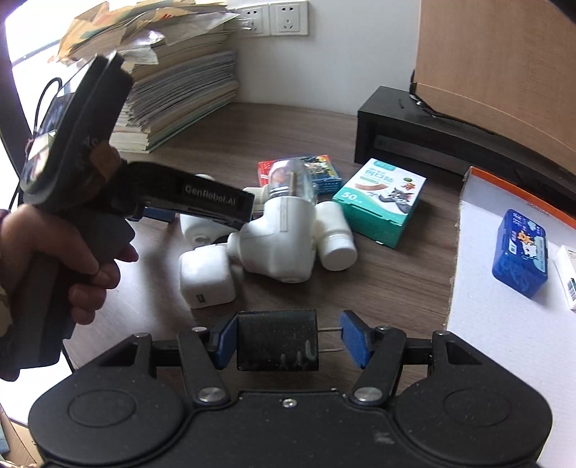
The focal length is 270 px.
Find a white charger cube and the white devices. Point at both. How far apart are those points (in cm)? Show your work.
White charger cube: at (207, 275), depth ≈ 18.9 cm
White devices: at (279, 241), depth ≈ 18.6 cm
Difference in the image plane ≈ 5.8 cm
Depth difference = 18.9 - 18.6 = 0.3 cm
Straight-line distance = √(difference in the image plane² + depth difference²) = √(5.8² + 0.3²) = 5.8 cm
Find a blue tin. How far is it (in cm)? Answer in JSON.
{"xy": [520, 257], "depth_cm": 17.7}
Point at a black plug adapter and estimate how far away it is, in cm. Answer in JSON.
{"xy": [277, 340], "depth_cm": 12.3}
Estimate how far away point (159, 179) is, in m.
0.130
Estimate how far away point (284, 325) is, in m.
0.127
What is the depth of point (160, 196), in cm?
13.2
